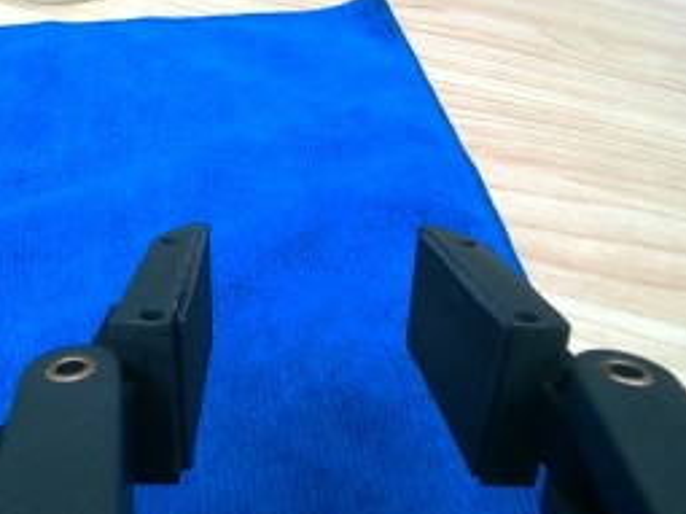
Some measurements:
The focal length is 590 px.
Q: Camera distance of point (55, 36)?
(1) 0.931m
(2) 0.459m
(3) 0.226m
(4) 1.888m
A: 3
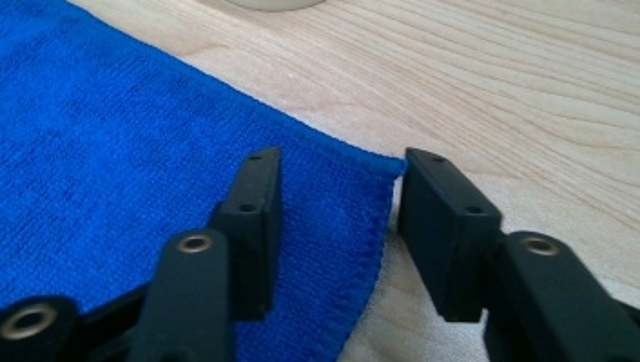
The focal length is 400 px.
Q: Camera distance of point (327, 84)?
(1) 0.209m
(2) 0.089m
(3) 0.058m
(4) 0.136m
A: 4
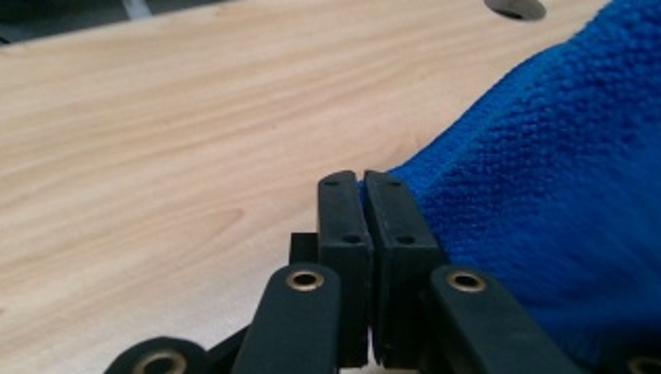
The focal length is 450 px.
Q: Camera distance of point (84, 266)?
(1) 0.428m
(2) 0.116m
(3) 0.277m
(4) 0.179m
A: 4
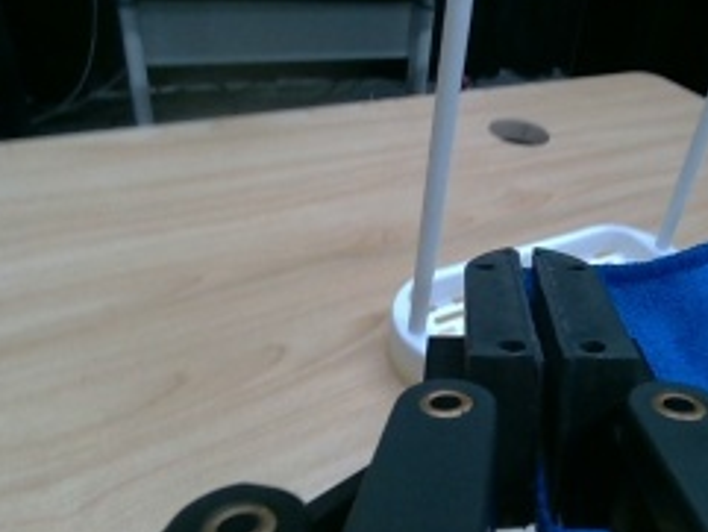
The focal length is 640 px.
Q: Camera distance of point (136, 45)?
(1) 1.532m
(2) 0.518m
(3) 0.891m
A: 1
